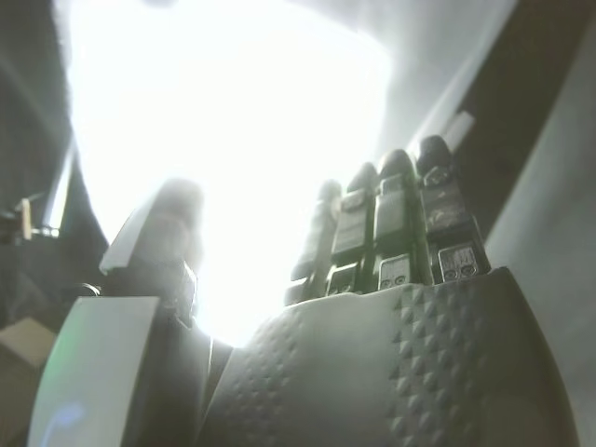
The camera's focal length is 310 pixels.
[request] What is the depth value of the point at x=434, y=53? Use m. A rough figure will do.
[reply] 0.35 meters
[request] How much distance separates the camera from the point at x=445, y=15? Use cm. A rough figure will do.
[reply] 33 centimeters
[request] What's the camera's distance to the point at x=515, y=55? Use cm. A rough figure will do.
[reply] 30 centimeters
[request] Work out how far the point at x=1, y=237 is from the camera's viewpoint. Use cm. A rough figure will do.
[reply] 47 centimeters
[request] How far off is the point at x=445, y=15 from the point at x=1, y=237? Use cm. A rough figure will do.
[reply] 70 centimeters
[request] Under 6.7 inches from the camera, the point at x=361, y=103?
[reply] no
